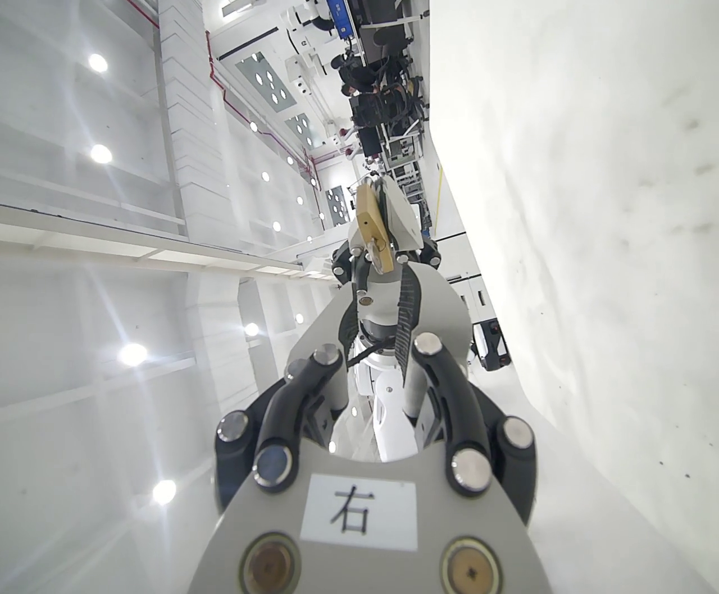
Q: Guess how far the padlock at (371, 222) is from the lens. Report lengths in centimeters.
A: Around 16.0cm.
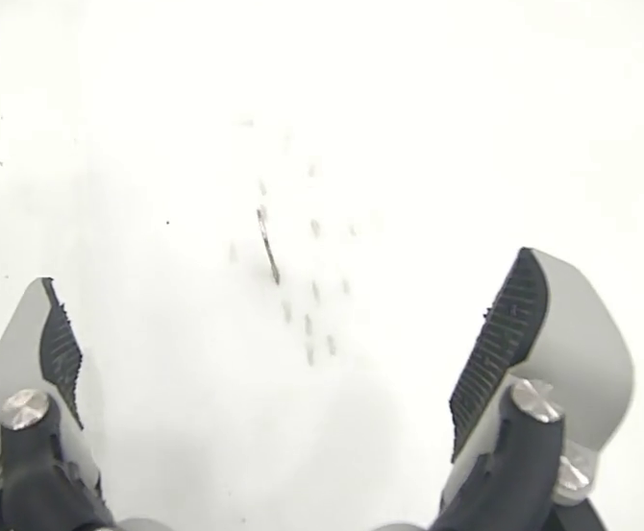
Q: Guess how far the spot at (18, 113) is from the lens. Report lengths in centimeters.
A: Around 19.4cm.
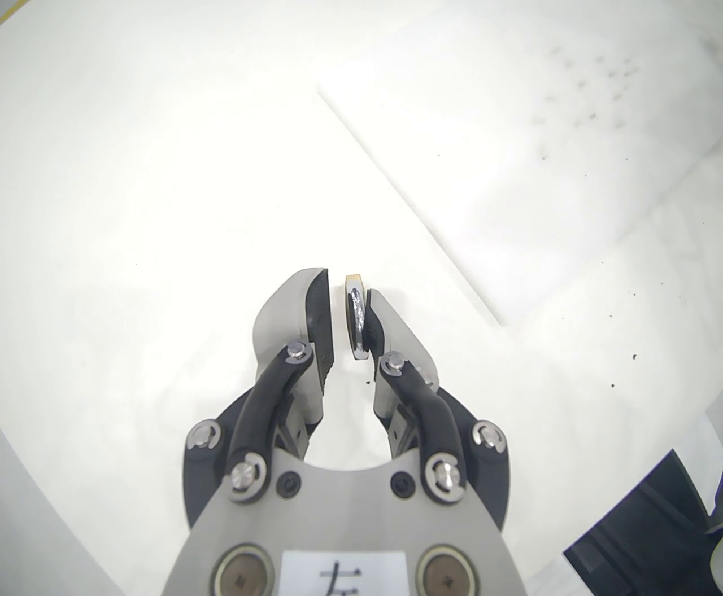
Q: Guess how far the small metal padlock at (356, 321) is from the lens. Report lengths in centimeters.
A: Around 12.5cm.
